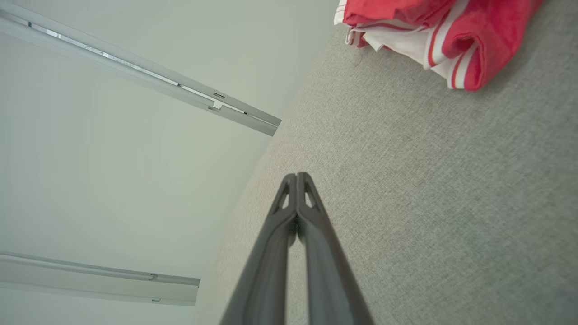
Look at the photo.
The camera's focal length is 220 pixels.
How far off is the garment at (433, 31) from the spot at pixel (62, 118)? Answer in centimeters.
roughly 93.9 centimeters
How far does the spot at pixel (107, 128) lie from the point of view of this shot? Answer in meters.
roughly 0.702 meters
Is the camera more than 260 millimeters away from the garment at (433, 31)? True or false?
false
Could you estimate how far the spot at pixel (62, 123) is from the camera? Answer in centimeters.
roughly 66.5 centimeters
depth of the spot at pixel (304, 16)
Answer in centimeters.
roughly 65.0 centimeters
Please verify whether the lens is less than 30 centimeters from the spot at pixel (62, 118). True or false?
false
